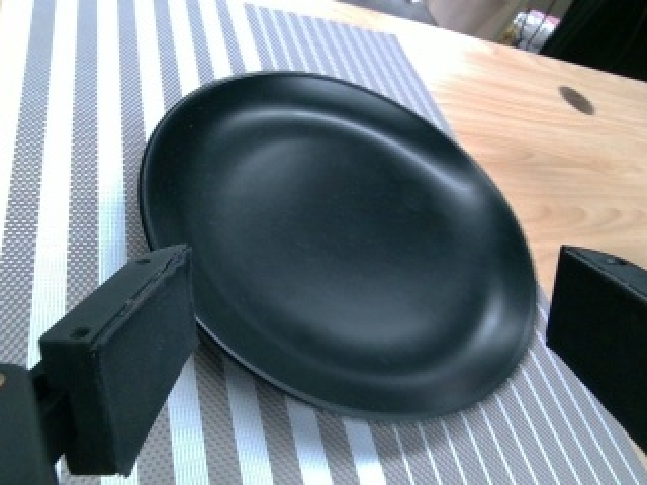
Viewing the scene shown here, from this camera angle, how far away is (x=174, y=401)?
16.6cm

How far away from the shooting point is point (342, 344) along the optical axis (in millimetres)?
203

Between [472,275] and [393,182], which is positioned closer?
[472,275]

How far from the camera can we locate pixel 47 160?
205 mm

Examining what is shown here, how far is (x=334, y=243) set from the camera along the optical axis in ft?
0.773

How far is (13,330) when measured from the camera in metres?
0.161

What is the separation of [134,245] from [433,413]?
146 mm

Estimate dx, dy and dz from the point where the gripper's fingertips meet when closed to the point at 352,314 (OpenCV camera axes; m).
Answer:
(0.002, 0.028, 0.103)

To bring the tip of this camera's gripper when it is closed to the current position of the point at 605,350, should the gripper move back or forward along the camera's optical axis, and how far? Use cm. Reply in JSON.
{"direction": "back", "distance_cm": 3.8}

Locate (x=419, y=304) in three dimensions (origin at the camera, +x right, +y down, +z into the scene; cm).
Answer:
(5.1, 3.3, 23.3)

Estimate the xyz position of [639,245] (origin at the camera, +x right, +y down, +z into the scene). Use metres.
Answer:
(0.265, 0.003, 0.358)

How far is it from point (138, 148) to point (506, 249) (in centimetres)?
21.1

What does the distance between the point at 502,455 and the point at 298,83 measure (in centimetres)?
22.8

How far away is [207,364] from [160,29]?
0.227 meters

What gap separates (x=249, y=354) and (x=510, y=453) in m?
0.133

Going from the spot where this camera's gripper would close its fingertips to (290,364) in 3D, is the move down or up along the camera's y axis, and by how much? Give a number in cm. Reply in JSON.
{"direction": "down", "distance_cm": 4.3}

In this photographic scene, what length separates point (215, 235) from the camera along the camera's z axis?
211mm

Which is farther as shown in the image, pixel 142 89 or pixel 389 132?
pixel 389 132

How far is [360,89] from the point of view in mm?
280

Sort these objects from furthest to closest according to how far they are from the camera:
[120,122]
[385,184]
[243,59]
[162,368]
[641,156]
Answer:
1. [641,156]
2. [243,59]
3. [385,184]
4. [120,122]
5. [162,368]

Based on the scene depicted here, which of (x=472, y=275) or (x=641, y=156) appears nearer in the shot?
(x=472, y=275)

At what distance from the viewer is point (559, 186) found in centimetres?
36.2

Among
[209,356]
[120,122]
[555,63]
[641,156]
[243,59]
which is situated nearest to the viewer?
[209,356]

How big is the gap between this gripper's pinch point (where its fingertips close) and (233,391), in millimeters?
94

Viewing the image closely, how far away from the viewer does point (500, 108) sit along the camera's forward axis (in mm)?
407

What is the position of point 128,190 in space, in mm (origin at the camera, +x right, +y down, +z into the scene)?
(-93, -25, 211)

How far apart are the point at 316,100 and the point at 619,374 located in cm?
23.5
